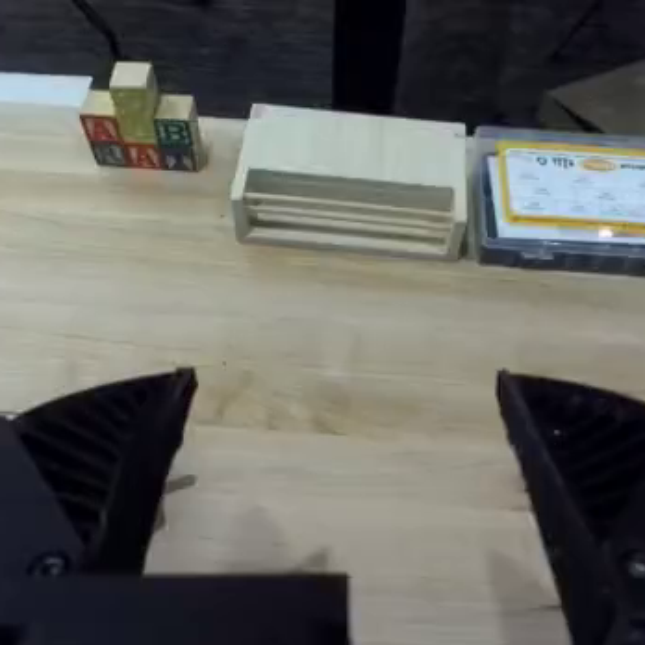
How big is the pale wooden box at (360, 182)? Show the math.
Actual size: about 18.3 cm
Edges: (236, 171), (465, 192)
Size in pixels = sqrt((465 - 236)^2 + (192 - 171)^2) = 230 px
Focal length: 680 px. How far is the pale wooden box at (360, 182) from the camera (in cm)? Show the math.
Distance = focal length * actual size / size in pixels = 680 * 18.3 / 230 = 54.1 cm
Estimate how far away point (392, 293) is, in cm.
54.7
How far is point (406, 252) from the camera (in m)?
0.56
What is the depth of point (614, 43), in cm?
226.1
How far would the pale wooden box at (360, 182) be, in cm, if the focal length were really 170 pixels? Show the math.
Distance = focal length * actual size / size in pixels = 170 * 18.3 / 230 = 13.5 cm
